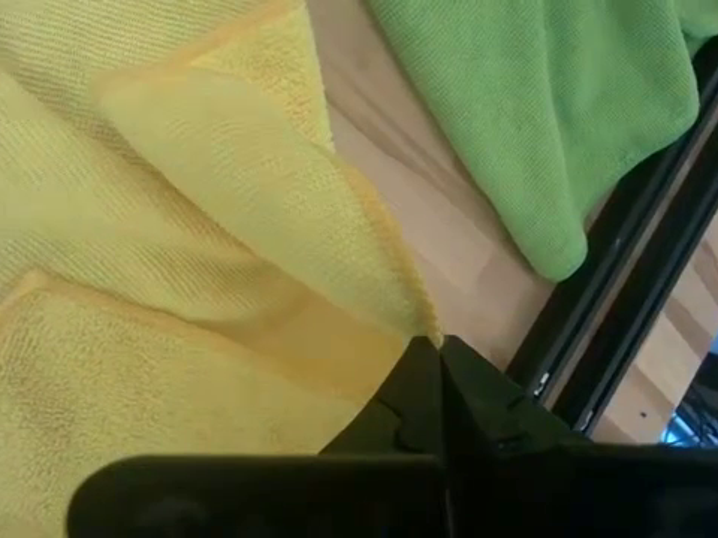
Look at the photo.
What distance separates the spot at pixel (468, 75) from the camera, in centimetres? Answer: About 22.0 centimetres from the camera.
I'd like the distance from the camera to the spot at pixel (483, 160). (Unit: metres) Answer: 0.233 metres or so.
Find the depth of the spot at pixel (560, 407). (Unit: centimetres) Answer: It's roughly 28.5 centimetres from the lens.
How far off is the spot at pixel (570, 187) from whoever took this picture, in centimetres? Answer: 25.7 centimetres from the camera.
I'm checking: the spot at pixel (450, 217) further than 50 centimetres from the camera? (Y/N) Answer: N
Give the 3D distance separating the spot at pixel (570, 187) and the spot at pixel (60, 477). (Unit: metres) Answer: Somewhere around 0.262 metres.
